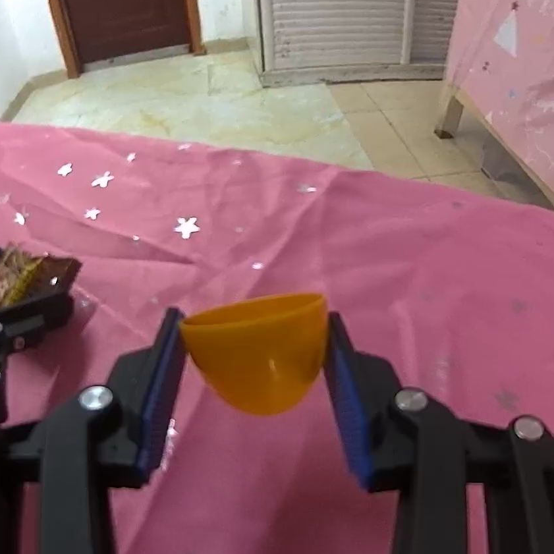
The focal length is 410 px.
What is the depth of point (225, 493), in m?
0.122
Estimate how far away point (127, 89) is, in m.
2.072
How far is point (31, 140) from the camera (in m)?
0.305
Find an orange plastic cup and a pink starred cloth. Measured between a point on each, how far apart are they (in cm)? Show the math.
Orange plastic cup: at (257, 352), depth ≈ 10.0 cm
Pink starred cloth: at (253, 551), depth ≈ 10.6 cm
Offset in the image plane ≈ 7.9 cm
Depth offset = 10.6 - 10.0 = 0.6 cm
Distance = sqrt(offset in the image plane^2 + depth offset^2) = sqrt(7.9^2 + 0.6^2) = 7.9 cm
